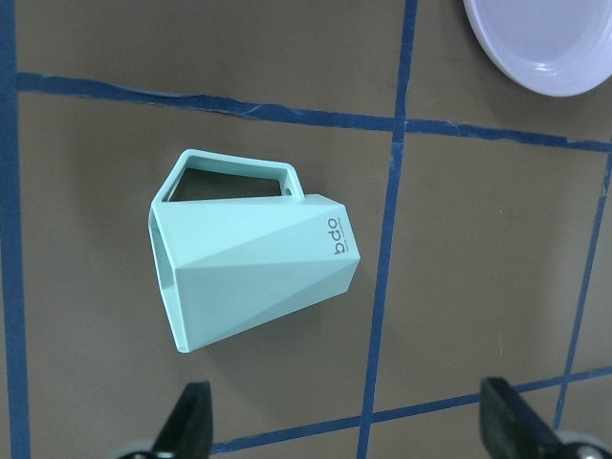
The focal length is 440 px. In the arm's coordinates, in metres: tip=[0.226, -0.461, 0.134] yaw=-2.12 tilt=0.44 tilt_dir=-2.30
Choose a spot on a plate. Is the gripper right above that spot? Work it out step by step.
Plate: at (551, 45)
Where the gripper would land: (267, 314)
Error right in the picture: about 0.267 m
Error up in the picture: about 0.163 m
Picture right, in the arm's axes = (cos(yaw), sin(yaw)) = (cos(-2.12), sin(-2.12)) = (-0.522, -0.853)
Picture up, in the arm's axes = (-sin(yaw), cos(yaw)) = (0.853, -0.522)
Move = error right * picture right + error up * picture up = 0.267 * (-0.522, -0.853) + 0.163 * (0.853, -0.522) = (0.000, -0.313) m
Target = tip + move = (0.226, -0.461) + (0.000, -0.313) = (0.226, -0.774) m
Length of the move = sqrt(0.000^2 + (-0.313)^2) = 0.313 m
Lined up (within 0.02 m)? 0.313 >= 0.02, so no
